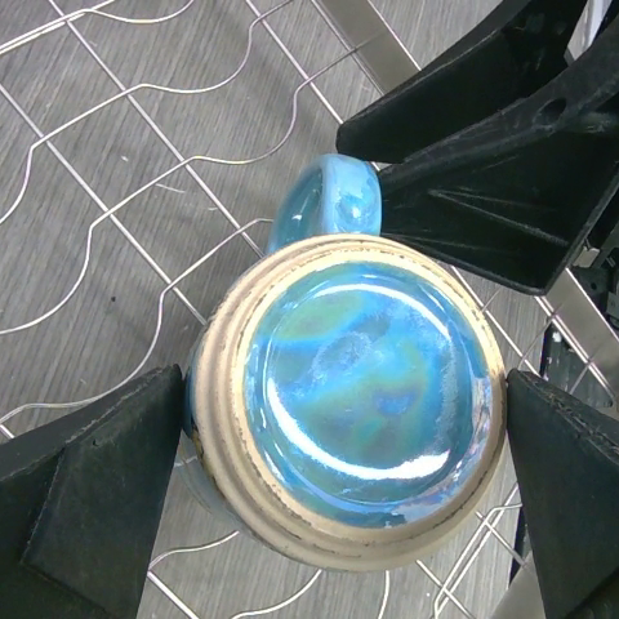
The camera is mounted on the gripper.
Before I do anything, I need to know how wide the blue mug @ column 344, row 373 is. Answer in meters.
About 0.077 meters
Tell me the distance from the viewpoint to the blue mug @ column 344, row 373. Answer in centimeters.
About 13.6 centimeters
